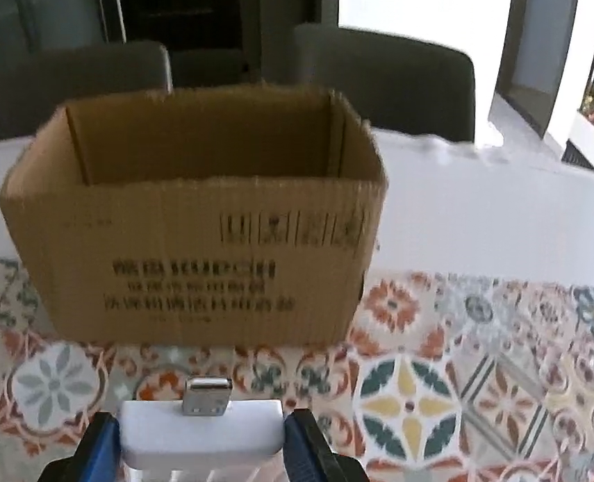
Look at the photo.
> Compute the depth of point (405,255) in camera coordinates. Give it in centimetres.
42.6
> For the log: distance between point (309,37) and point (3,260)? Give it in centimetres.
63.1
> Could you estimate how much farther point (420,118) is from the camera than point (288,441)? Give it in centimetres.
66.0
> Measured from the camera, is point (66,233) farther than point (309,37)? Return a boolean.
False
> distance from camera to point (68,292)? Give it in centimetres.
26.2
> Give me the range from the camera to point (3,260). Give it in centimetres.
37.5
